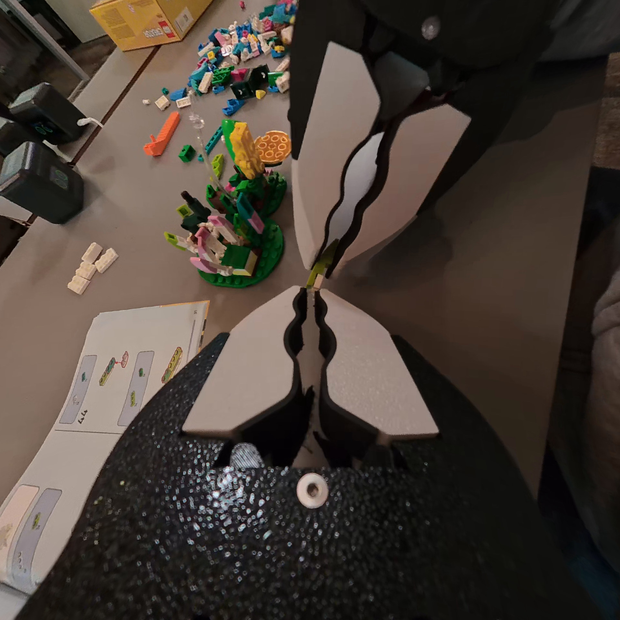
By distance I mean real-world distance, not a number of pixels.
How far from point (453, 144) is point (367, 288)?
0.083 metres

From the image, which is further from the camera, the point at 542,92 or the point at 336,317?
the point at 542,92

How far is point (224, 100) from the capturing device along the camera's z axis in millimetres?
311

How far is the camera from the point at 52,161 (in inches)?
12.65

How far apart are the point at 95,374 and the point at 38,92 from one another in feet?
1.482

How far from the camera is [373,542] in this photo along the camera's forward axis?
0.043 m

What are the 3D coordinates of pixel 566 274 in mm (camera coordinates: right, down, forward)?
(131, -18, 133)

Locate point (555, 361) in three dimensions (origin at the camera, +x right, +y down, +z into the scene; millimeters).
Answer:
(115, 24, 122)

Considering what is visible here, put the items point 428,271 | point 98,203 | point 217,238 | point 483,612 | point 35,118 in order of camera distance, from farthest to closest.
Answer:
point 35,118 → point 98,203 → point 217,238 → point 428,271 → point 483,612

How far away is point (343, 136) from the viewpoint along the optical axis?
0.110 m

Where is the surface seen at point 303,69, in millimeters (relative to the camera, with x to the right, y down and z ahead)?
(-2, -92, 100)

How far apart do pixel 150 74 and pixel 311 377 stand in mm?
558

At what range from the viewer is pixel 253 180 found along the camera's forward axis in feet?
0.643

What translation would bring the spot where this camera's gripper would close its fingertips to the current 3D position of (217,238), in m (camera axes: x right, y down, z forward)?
(-0.073, -0.046, 0.059)

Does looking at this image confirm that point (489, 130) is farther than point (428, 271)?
No

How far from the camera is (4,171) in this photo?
29.5 centimetres

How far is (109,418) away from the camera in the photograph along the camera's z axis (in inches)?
7.65

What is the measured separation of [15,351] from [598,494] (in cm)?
47.0

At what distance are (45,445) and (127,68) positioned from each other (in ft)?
2.007

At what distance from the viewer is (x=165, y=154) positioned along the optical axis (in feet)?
1.024

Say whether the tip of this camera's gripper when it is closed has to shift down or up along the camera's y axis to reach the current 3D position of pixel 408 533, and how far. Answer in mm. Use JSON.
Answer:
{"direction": "down", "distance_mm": 47}

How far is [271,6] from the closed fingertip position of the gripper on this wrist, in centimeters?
43.3

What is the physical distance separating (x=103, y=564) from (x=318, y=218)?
12.7cm

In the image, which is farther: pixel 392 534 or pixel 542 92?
pixel 542 92

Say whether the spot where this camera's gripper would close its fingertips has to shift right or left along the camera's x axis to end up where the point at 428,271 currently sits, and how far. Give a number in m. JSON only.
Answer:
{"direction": "right", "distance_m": 0.071}

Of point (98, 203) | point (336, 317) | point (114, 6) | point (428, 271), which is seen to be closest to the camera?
point (336, 317)

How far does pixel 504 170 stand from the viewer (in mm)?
164
